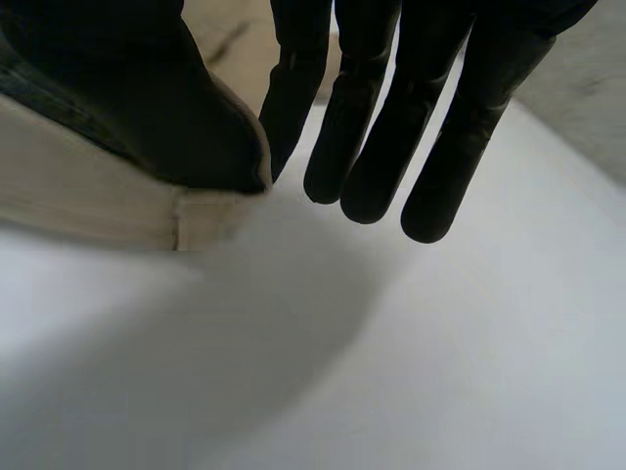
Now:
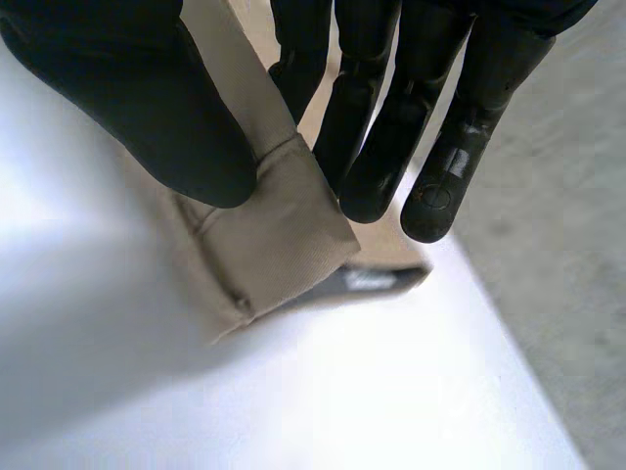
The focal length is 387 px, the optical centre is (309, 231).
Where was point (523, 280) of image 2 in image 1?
[623, 136]
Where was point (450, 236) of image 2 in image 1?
[523, 119]
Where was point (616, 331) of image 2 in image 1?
out of view
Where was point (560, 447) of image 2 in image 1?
out of view
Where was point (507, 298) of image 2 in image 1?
[608, 161]
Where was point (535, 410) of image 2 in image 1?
out of view
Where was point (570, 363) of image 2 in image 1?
out of view
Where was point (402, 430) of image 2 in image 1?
[551, 294]
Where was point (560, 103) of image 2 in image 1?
out of view
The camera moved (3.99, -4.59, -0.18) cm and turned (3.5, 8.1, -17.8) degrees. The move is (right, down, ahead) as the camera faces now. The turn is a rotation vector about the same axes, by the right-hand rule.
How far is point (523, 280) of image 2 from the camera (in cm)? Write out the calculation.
In image 1: (623, 136)
Lens distortion: small
With the camera's turn undone = (623, 136) rotated by (-3.5, -8.1, 17.8) degrees = (549, 250)
Parallax in y = 250 − 280 = -30 px
Pixels from centre = 250 − 231 = 19 px
Depth = (focal length × move down − pixels from centre × move ahead) / parallax = (387 × (-4.59) − 19 × (-0.18)) / (-30) = (-1776.33 − (-3.42)) / (-30) = -1772.91 / (-30) = 59.1 cm
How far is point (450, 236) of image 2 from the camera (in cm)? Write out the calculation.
In image 1: (523, 119)
Lens distortion: small
With the camera's turn undone = (523, 119) rotated by (-3.5, -8.1, 17.8) degrees = (473, 207)
Parallax in y = 207 − 236 = -29 px
Pixels from centre = 207 − 231 = -24 px
Depth = (focal length × move down − pixels from centre × move ahead) / parallax = (387 × (-4.59) − (-24) × (-0.18)) / (-29) = (-1776.33 − 4.32) / (-29) = -1780.65 / (-29) = 61.4 cm
